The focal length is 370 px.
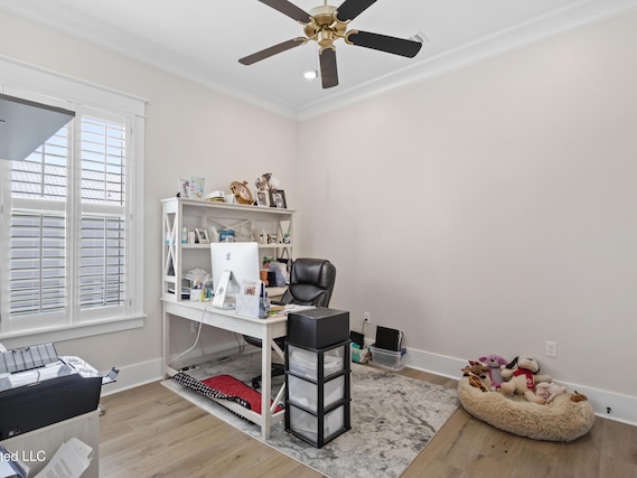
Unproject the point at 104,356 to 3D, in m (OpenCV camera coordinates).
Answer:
(-1.72, 0.95, 2.93)

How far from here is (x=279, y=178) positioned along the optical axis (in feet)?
14.8

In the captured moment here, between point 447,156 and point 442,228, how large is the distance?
67 cm

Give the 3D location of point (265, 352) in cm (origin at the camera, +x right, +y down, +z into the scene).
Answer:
(-33, 71, 232)

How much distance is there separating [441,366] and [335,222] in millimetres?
1866

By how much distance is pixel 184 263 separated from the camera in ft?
11.3

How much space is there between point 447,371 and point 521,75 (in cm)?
259

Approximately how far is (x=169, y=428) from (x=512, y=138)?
337 cm

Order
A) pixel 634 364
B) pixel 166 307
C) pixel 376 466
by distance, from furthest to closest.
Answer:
pixel 166 307, pixel 634 364, pixel 376 466

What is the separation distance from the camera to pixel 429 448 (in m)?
2.25

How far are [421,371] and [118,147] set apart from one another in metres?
3.35

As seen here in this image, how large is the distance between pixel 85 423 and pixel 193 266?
2.13 m

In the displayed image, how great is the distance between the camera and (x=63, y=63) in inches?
107

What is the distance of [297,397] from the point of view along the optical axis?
2.30 metres

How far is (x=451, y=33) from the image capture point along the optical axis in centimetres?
305

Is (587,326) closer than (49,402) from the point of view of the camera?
No

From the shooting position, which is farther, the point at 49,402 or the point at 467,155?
the point at 467,155

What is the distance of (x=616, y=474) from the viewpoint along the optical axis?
204 centimetres

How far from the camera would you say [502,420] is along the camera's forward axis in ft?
7.98

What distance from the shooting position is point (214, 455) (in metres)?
2.14

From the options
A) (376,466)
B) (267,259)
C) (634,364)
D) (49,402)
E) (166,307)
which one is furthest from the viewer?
(267,259)

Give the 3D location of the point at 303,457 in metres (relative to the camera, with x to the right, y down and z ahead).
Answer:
(-0.09, 1.25, 2.13)
